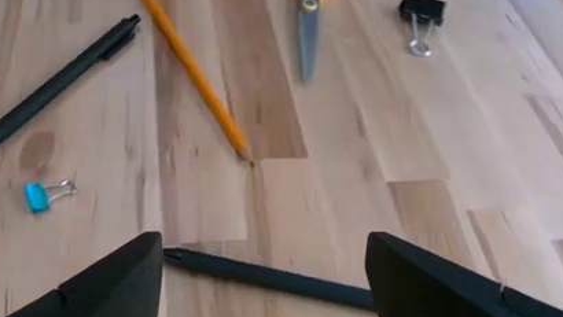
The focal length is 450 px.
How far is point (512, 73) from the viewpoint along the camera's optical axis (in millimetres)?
365

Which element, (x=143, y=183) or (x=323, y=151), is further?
(x=323, y=151)

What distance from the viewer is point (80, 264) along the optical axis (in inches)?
7.95

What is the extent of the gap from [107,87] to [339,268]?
0.173 metres

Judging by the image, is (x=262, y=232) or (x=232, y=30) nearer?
(x=262, y=232)

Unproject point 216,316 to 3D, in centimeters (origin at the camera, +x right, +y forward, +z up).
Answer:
(-3.1, 20.5, -7.4)

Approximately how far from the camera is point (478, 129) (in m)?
0.321

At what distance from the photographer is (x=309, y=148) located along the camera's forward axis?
276 millimetres

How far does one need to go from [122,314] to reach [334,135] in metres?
0.227

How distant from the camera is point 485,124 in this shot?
0.325m

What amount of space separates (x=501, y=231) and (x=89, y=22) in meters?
0.292

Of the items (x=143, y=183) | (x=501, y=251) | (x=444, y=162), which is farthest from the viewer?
(x=444, y=162)

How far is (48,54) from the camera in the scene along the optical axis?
0.888 feet

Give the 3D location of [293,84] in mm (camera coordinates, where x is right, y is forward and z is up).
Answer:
(7, 305, 49)

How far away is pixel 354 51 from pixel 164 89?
0.146 meters

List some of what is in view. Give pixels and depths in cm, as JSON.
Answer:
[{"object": "orange pencil", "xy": [190, 63], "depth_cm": 29.0}, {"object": "blue clip", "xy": [41, 194], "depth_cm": 21.5}, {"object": "black pen", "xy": [269, 279], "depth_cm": 21.9}]

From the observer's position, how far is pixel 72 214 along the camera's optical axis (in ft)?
0.705

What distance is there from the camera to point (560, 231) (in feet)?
0.939
